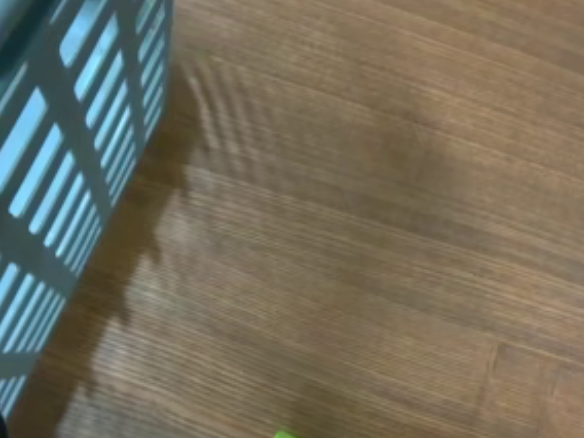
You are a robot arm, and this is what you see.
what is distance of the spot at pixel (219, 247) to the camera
37.5 cm

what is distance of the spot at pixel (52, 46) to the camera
15.1 cm

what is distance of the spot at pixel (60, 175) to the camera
21.4 cm

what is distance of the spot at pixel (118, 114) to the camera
25.3 cm

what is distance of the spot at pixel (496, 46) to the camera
42.3 cm

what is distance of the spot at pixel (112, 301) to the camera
36.3 cm

